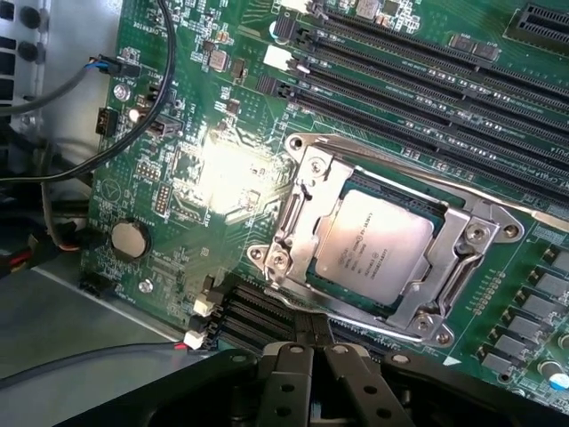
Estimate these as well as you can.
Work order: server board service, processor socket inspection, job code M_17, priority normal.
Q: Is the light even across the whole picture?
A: No, there's a bright glare spot
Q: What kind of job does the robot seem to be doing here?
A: It seems to be working on a computer motherboard, around the processor socket.
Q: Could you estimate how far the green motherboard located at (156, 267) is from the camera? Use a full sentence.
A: Along the camera's viewing axis, the green motherboard located at (156, 267) is 187 millimetres out.
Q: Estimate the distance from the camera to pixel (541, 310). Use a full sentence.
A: The estimated depth of pixel (541, 310) from the camera is 136 millimetres.
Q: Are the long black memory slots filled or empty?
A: They look empty
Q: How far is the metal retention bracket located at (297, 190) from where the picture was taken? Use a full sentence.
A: The scene depth at the metal retention bracket located at (297, 190) is 151 millimetres.
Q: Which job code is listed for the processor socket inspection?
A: The job code listed is M_17.
